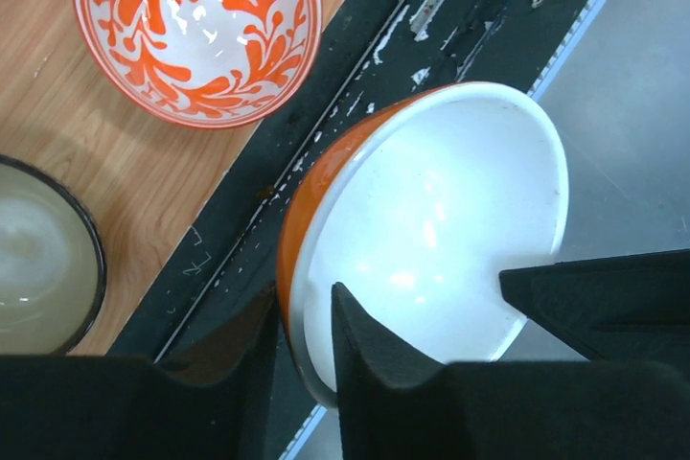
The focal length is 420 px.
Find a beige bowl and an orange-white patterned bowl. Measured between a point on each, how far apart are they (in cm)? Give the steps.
Beige bowl: pixel (0, 264), depth ~ 23.3 cm
Orange-white patterned bowl: pixel (209, 59), depth ~ 23.8 cm
Gap across the image ~ 16.7 cm
Depth gap = 23.8 - 23.3 = 0.5 cm
Total distance = sqrt(gap across the image**2 + depth gap**2) = sqrt(16.7**2 + 0.5**2) = 16.7 cm
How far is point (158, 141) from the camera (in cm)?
25.3
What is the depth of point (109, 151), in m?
0.246
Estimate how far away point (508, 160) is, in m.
0.150
